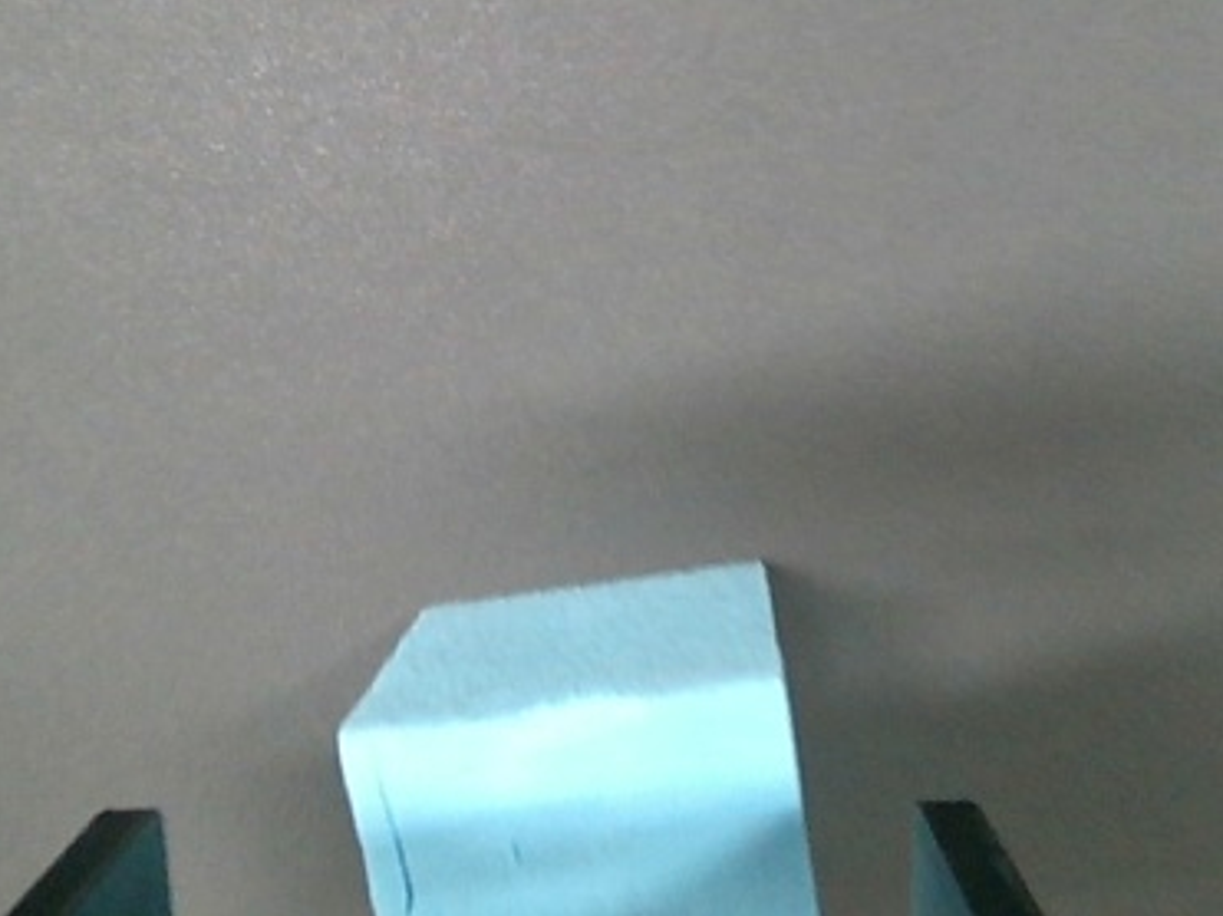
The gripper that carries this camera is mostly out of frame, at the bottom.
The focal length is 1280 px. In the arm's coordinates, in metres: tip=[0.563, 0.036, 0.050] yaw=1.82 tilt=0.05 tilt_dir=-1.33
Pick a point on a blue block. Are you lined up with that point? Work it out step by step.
Blue block: at (601, 871)
Spot straight below the gripper: (546, 889)
Gap right in the image ≈ 0.008 m
Gap up in the image ≈ 0.006 m
Image right, in the arm's axes = (cos(yaw), sin(yaw)) = (cos(1.82), sin(1.82)) = (-0.247, 0.969)
Image up, in the arm's axes = (-sin(yaw), cos(yaw)) = (-0.969, -0.247)
Move = gap right · image right + gap up · image up = 0.008 · (-0.247, 0.969) + 0.006 · (-0.969, -0.247) = (-0.008, 0.006) m
New position = tip + move = (0.563, 0.036) + (-0.008, 0.006) = (0.555, 0.042) m
Length of the move = √((-0.008)² + 0.006²) = 0.010 m
Lined up (within 0.02 m)? 0.010 < 0.02, so yes
